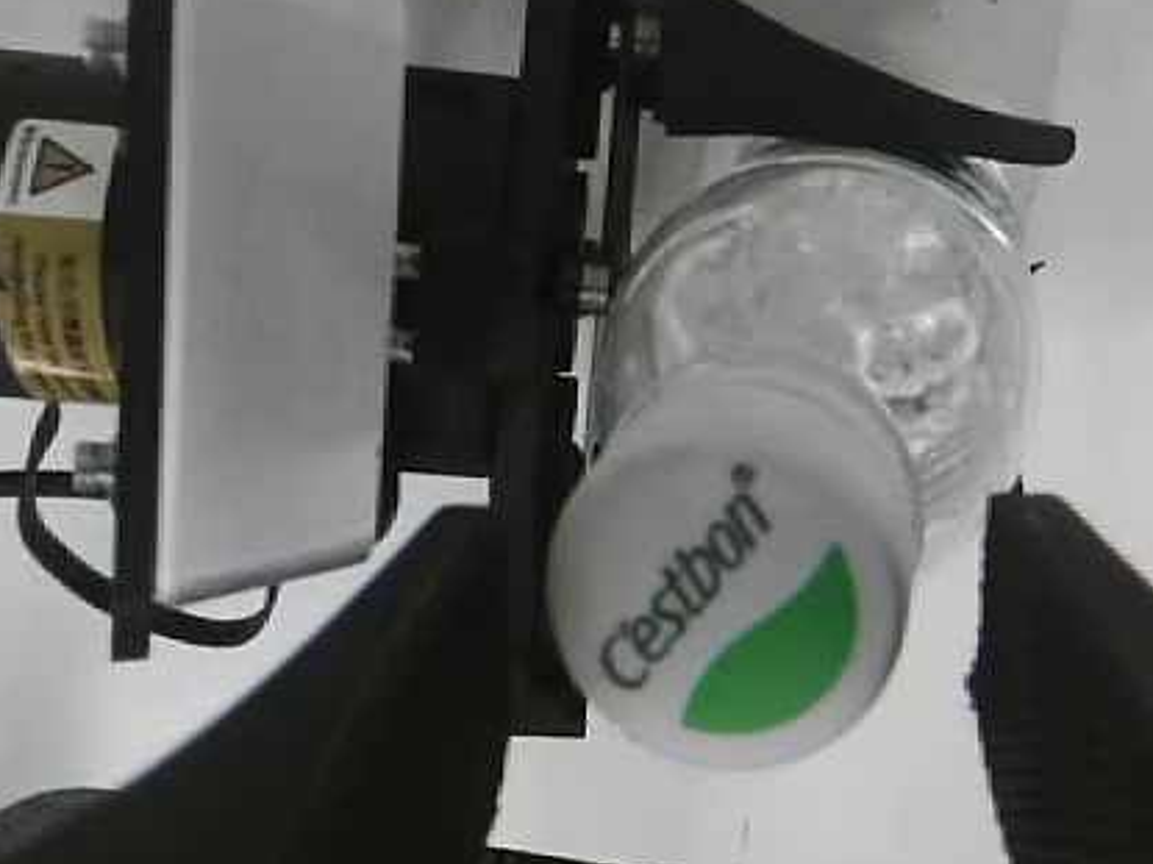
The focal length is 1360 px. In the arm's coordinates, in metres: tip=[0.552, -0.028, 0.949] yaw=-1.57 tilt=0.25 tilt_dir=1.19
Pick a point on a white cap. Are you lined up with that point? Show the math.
White cap: at (734, 607)
Where the gripper would land: (747, 598)
Offset right in the image ~ 0.000 m
Offset up in the image ~ 0.002 m
Image right, in the arm's axes = (cos(yaw), sin(yaw)) = (cos(-1.57), sin(-1.57)) = (0.001, -1.000)
Image up, in the arm's axes = (-sin(yaw), cos(yaw)) = (1.000, 0.001)
Move = offset right * image right + offset up * image up = 0.000 * (0.001, -1.000) + 0.002 * (1.000, 0.001) = (0.002, 0.000) m
Target = tip + move = (0.552, -0.028) + (0.002, 0.000) = (0.554, -0.028) m
Distance to move = sqrt(0.002**2 + 0.000**2) = 0.002 m
Lined up (within 0.02 m)? 0.002 < 0.02, so yes
